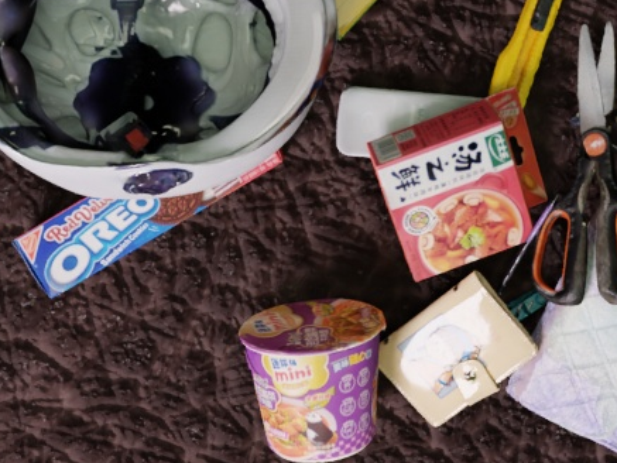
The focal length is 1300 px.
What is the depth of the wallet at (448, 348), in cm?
102.9
